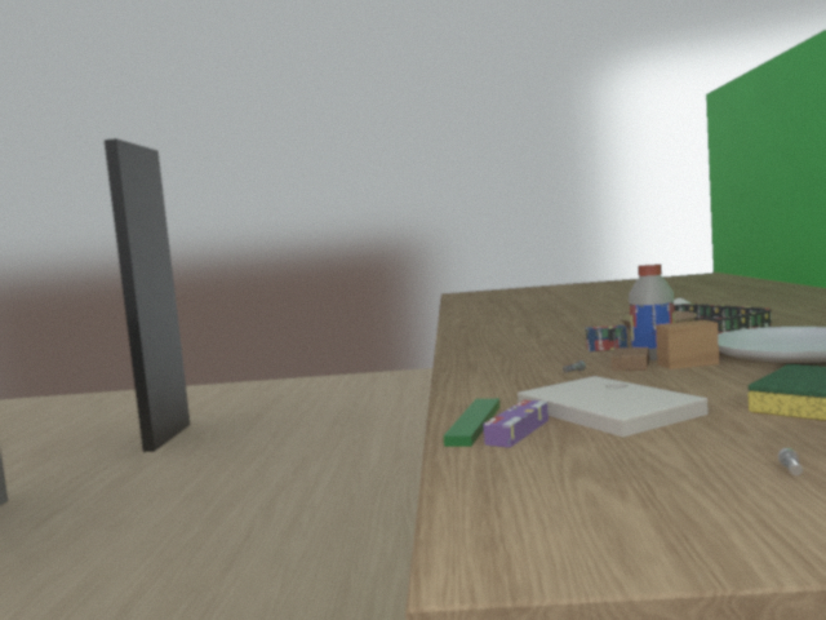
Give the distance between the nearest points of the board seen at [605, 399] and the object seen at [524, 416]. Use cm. 1.3
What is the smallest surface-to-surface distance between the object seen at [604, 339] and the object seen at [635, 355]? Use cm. 8.4
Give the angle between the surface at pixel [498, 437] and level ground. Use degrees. 90
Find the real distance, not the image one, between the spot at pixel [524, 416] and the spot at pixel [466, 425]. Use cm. 5.3
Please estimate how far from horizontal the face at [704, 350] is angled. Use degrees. 90
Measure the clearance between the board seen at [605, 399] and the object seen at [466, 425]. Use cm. 1.8
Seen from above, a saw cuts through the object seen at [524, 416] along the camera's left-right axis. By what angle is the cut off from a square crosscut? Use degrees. 32
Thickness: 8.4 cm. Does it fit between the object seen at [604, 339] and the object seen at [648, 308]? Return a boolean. false
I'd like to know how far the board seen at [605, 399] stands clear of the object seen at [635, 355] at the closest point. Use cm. 9.7
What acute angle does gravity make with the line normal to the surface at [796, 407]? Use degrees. 90
